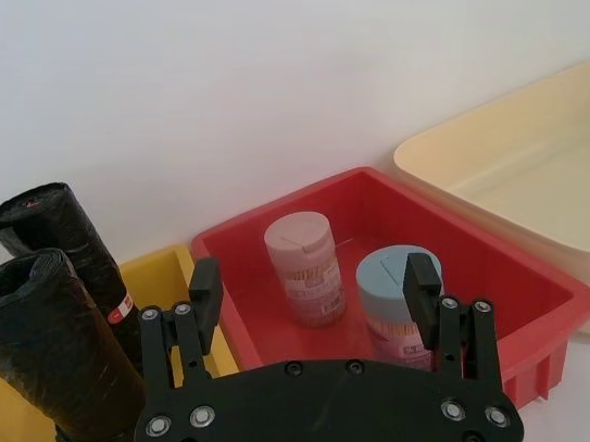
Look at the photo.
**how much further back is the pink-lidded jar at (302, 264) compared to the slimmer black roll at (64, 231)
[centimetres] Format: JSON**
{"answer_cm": 5.0}

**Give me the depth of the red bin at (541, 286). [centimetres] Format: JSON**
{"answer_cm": 25.0}

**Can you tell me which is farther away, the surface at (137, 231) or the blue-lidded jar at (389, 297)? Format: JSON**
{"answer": "surface at (137, 231)"}

